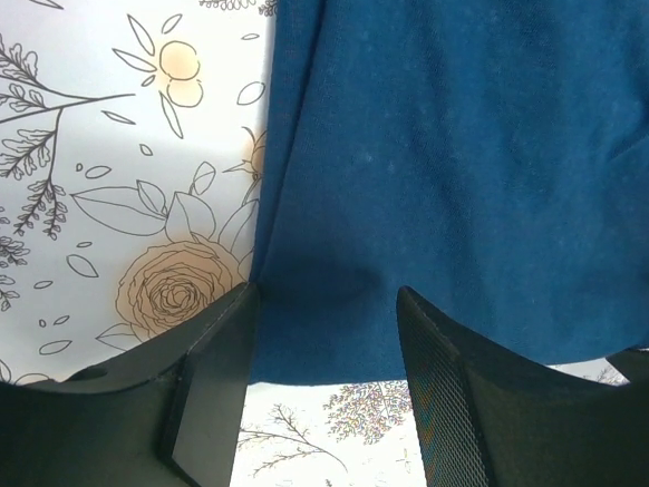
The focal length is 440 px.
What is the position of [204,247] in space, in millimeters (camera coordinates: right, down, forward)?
(-39, 1, 141)

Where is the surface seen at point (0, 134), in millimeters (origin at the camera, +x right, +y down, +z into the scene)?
(-81, -27, 108)

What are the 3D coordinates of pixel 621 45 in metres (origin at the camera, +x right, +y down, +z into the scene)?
(0.109, -0.073, 0.157)

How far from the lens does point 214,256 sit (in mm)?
144

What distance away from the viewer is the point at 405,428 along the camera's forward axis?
0.218 metres

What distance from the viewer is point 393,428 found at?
0.214 meters

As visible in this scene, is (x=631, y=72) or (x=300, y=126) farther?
(x=631, y=72)

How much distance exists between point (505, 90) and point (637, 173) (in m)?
0.089

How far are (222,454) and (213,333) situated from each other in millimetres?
32

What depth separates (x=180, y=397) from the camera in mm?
76

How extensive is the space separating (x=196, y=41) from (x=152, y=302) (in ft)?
0.262

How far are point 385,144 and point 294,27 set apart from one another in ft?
0.147

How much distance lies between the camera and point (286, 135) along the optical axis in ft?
0.439

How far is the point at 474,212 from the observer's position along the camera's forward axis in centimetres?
16.3

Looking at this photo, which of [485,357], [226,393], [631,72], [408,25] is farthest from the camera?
[631,72]

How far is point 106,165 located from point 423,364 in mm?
100

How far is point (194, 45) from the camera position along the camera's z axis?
4.67 inches

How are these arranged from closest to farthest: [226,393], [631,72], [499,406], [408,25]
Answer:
[499,406] < [226,393] < [408,25] < [631,72]

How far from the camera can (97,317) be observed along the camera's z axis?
135 millimetres

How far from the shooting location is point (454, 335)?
97mm

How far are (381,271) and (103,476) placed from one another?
0.115 metres

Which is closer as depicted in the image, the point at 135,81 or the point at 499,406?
the point at 499,406
